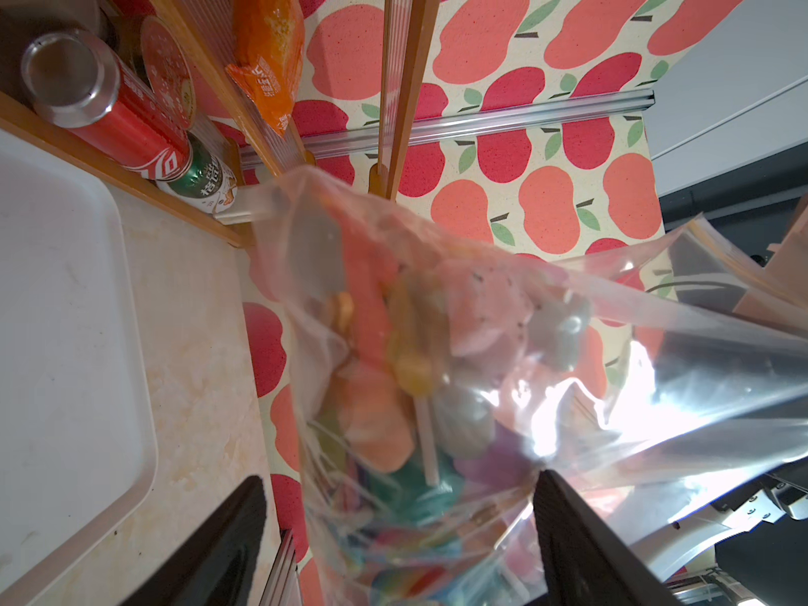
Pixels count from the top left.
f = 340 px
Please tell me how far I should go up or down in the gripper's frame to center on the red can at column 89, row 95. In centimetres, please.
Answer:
9.9cm up
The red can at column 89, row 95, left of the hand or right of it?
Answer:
Left
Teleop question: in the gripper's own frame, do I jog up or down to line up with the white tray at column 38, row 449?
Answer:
Down
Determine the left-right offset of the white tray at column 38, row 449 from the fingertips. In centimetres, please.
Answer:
23.2cm to the left
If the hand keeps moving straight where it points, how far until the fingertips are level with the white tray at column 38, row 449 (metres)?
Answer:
Approx. 0.093m
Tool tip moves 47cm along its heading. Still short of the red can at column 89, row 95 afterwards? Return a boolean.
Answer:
False
